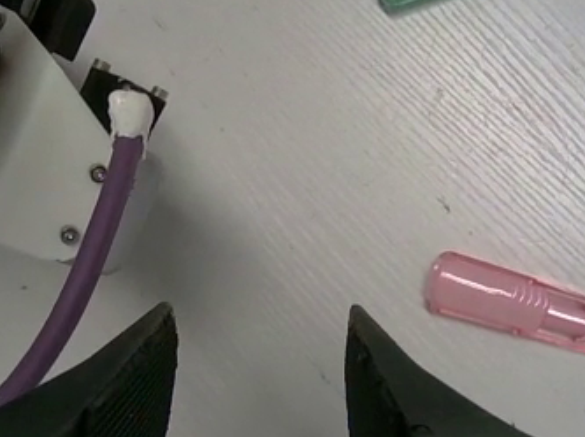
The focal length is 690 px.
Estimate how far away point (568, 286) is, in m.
0.29
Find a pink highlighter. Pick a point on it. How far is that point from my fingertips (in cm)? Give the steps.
Where the fingertips would meet: pixel (259, 320), depth ≈ 14.9 cm
Pink highlighter: pixel (469, 290), depth ≈ 29.0 cm
Forward = object depth - fingertip depth = 29.0 - 14.9 = 14.1 cm
Right of the fingertips ≈ 8.3 cm
Down from the fingertips ≈ 0.3 cm
Straight-line distance = √(forward² + right² + down²) = √(14.1² + 8.3² + 0.3²) = 16.4 cm
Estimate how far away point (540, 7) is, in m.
0.29
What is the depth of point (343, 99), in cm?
31.3
